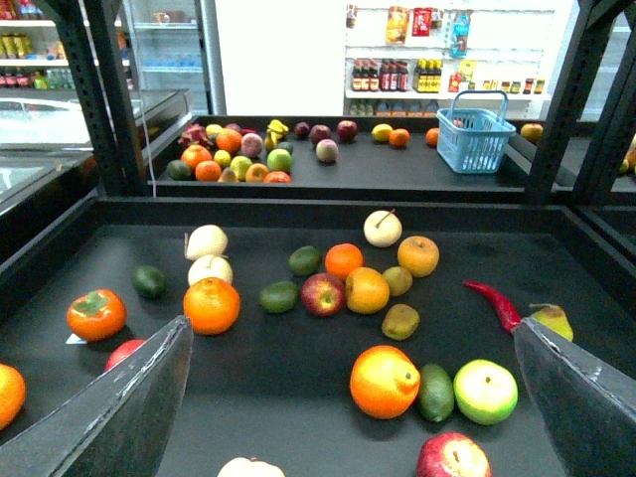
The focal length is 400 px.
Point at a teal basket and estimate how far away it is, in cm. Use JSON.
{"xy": [475, 134], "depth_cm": 126.3}
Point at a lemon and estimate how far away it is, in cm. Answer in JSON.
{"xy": [381, 133], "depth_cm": 160.1}
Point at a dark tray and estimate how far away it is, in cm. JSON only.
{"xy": [268, 397], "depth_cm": 57.8}
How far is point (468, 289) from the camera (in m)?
0.789
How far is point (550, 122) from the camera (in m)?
0.924
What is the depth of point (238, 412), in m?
0.557
